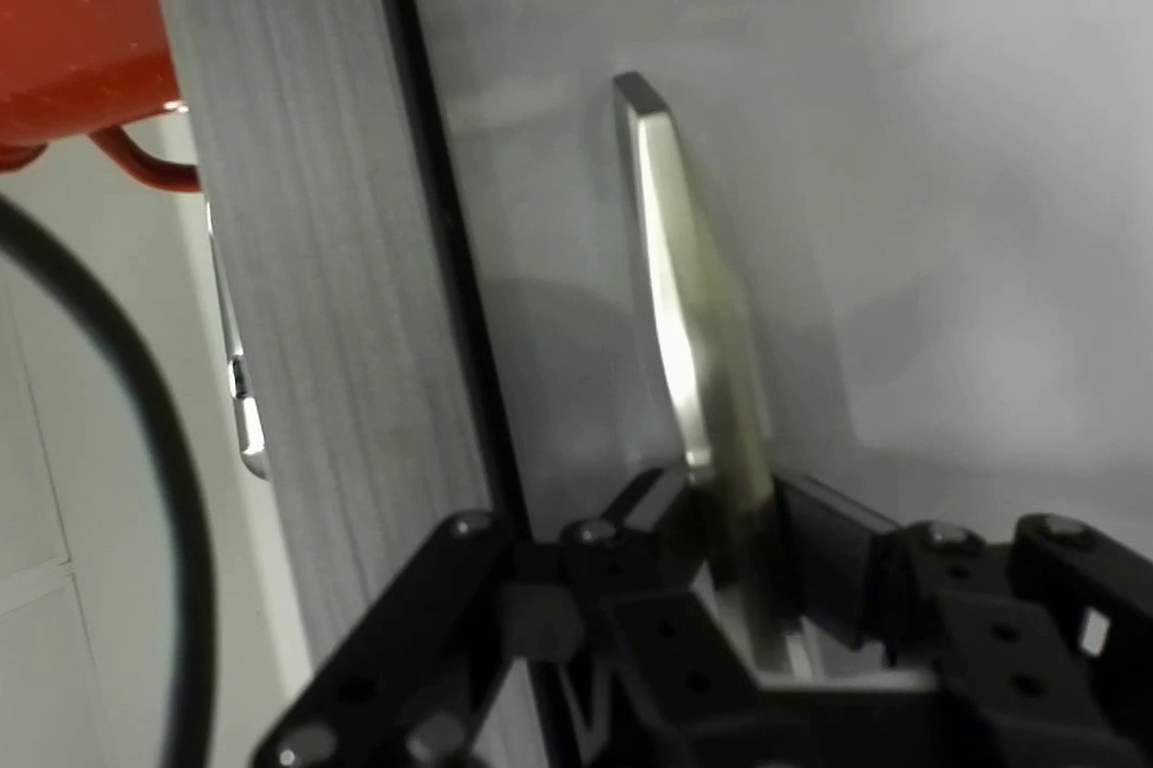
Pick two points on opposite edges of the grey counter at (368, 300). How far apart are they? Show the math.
Real size ≈ 3.5 cm
Edge pixels: (242, 329), (440, 284)
Apparent size = √((440 - 242)² + (329 - 284)²) = 203 px
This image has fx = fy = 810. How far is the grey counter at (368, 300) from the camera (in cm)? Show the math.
Depth = focal length × real size / apparent size = 810 × 3.5 / 203 = 14.0 cm
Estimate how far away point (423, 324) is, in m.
0.138
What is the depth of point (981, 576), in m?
0.114
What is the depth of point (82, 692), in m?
0.713
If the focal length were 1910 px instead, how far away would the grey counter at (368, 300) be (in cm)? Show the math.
Depth = focal length × real size / apparent size = 1910 × 3.5 / 203 = 32.9 cm
